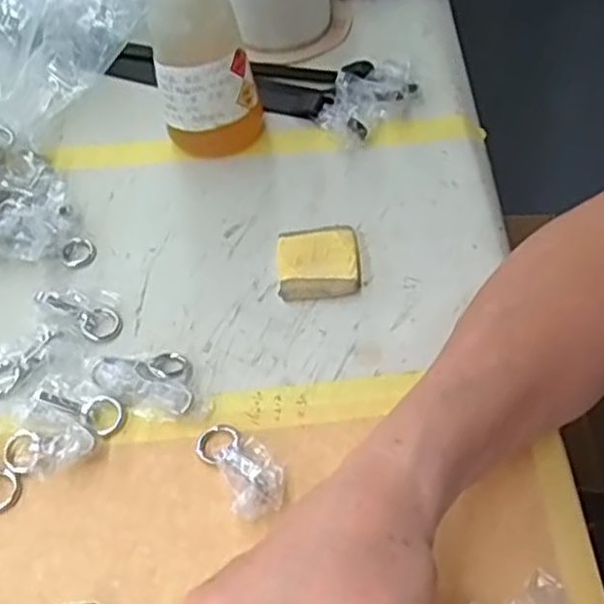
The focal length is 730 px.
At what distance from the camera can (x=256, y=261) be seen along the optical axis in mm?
445

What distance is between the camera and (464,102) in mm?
533

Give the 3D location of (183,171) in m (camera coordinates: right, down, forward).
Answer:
(-0.080, -0.088, 0.503)

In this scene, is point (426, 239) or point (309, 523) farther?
point (426, 239)

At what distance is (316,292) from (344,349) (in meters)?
0.041

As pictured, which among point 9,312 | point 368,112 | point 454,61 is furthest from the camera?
point 454,61

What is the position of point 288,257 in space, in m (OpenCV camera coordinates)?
(-0.008, -0.026, 0.435)

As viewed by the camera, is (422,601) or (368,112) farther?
(368,112)

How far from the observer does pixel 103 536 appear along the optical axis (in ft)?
1.128

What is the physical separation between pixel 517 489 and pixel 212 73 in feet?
0.989

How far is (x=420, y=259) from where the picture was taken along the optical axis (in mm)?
432

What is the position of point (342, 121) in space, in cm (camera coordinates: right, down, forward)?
(2.7, -11.9, 49.6)

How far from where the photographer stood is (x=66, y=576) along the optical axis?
0.332m

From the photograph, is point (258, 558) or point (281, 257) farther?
point (281, 257)

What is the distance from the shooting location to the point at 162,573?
33.0cm

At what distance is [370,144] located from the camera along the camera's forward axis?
19.82 inches

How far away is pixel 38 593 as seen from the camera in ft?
1.075

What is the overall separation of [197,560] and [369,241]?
0.694 ft

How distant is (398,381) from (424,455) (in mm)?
118

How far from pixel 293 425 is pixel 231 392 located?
39 millimetres

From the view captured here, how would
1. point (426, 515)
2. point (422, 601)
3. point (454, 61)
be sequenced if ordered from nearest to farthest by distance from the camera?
point (422, 601), point (426, 515), point (454, 61)

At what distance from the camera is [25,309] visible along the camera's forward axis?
427 mm

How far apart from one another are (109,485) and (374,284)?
183 mm
